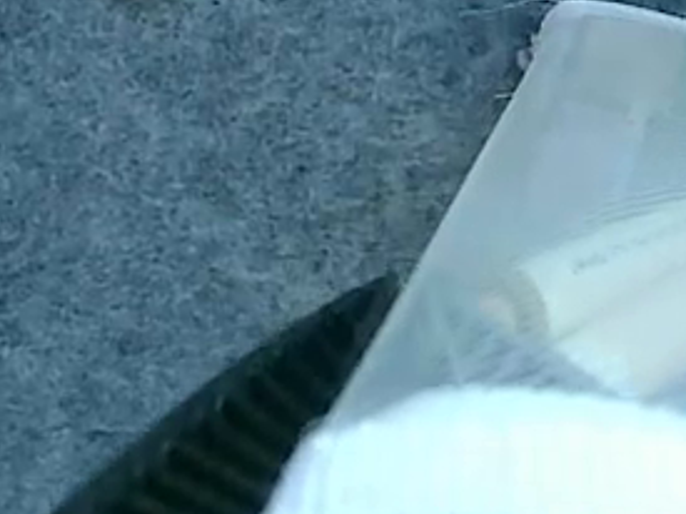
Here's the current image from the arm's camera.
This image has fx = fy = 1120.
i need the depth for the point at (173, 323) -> The camera is 240mm from the point at (173, 323).
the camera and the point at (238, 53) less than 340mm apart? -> Yep
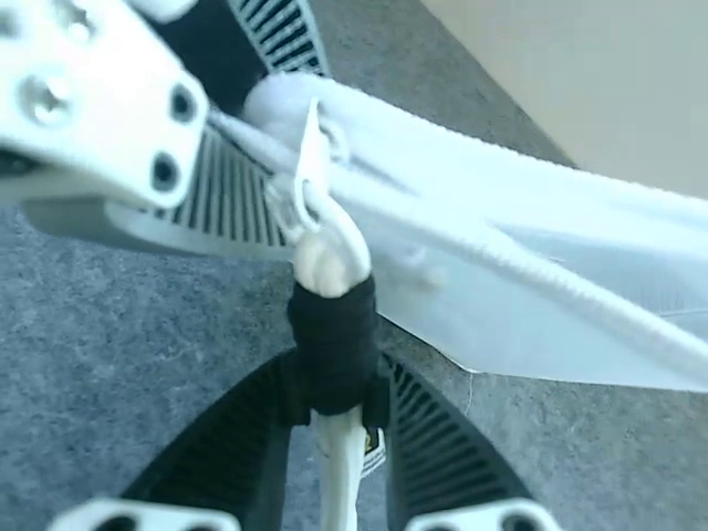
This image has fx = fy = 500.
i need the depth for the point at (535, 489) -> The camera is 263mm from the point at (535, 489).
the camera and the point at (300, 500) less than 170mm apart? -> Nope
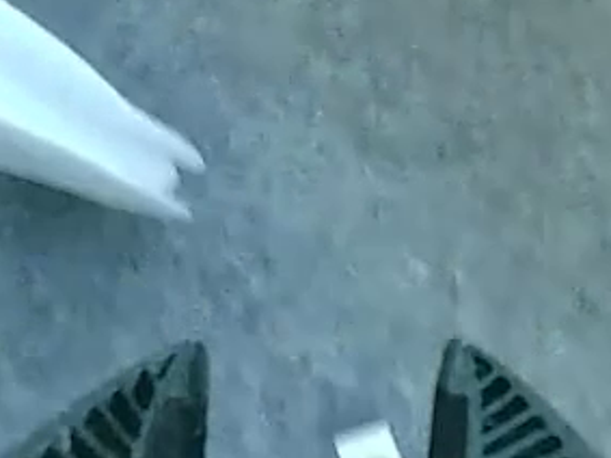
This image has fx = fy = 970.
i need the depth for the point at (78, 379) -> The camera is 266mm from the point at (78, 379).
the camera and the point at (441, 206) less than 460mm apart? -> Yep
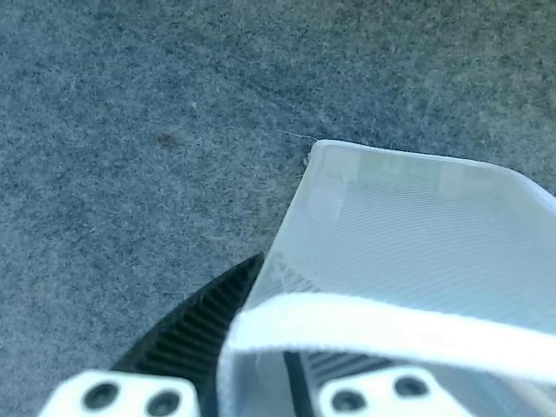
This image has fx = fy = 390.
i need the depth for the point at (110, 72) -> The camera is 238mm from the point at (110, 72).
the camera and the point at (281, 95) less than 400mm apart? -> Yep
